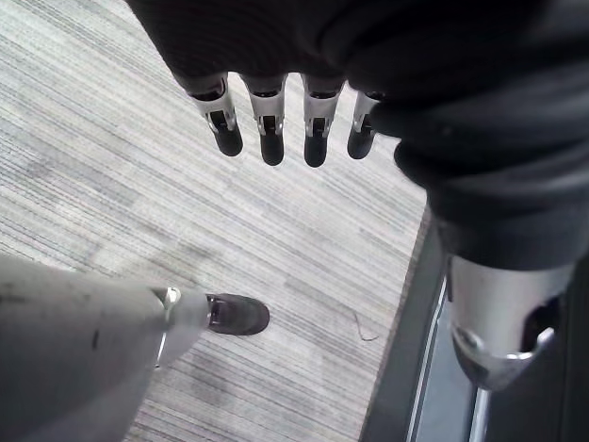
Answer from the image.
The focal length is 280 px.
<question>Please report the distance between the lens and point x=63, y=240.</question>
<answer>490 mm.</answer>
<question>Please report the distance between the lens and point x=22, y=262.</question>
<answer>116 mm.</answer>
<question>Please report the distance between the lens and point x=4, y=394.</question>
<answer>88 mm.</answer>
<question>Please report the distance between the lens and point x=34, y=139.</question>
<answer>523 mm.</answer>
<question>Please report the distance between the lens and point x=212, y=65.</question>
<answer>88 mm.</answer>
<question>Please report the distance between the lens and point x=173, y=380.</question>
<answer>484 mm.</answer>
